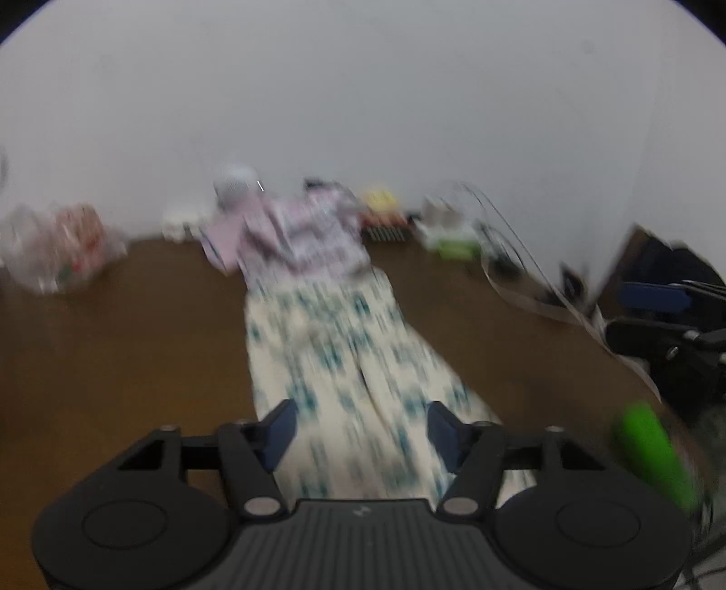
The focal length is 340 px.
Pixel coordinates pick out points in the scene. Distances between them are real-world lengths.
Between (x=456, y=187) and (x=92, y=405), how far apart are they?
29.36 inches

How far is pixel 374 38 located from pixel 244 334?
567 mm

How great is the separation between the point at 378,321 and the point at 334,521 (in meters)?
0.331

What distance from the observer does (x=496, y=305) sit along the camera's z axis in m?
0.473

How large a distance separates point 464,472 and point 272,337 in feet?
0.965

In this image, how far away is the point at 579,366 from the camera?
37.8cm

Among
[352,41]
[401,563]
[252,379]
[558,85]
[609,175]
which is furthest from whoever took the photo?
[609,175]

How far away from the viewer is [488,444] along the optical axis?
0.280 feet

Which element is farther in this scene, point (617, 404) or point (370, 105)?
point (370, 105)

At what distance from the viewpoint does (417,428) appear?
0.268 m

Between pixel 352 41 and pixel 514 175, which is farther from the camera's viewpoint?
pixel 514 175

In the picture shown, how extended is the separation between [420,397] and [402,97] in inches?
22.06

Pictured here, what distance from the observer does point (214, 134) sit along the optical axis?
1.589ft

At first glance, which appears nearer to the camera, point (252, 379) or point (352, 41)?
point (252, 379)

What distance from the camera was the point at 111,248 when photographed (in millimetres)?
435

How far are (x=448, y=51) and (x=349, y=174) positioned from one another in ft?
1.128

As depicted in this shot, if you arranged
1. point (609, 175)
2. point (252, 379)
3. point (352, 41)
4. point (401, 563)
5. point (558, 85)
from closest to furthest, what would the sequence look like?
point (401, 563) → point (252, 379) → point (352, 41) → point (558, 85) → point (609, 175)

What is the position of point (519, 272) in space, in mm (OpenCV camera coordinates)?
(294, -99, 582)

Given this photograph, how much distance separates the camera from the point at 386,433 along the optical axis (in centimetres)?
26.1

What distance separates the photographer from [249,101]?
46.9 centimetres

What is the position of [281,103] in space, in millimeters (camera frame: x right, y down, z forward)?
(-150, -397, 489)

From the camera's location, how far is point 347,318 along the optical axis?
1.231ft

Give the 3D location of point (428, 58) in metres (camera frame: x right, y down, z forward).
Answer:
(0.124, -0.522, 0.492)
